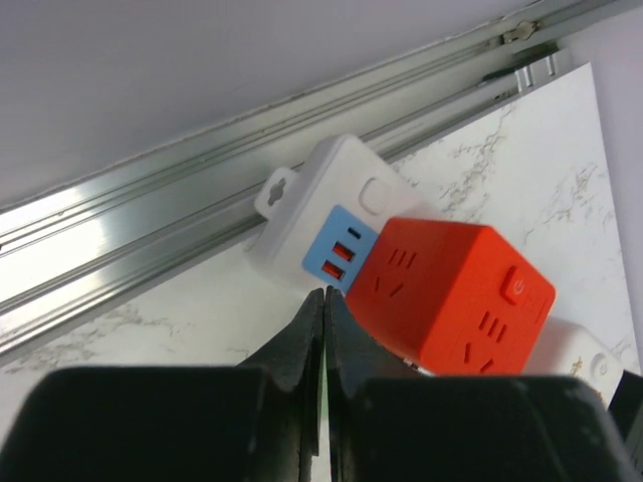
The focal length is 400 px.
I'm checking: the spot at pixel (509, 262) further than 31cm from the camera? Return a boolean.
False
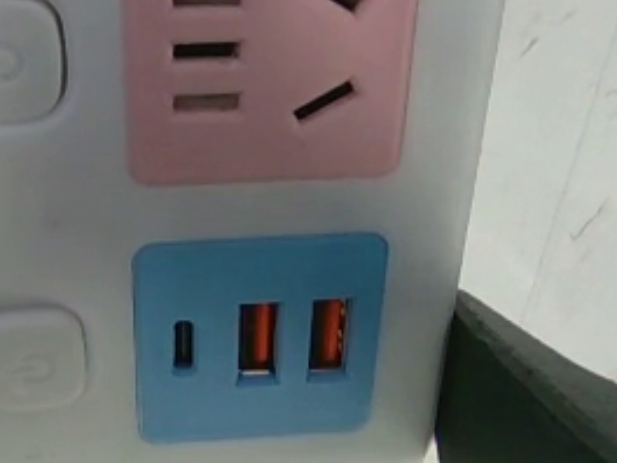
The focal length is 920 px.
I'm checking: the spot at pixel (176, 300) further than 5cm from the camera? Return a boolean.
True
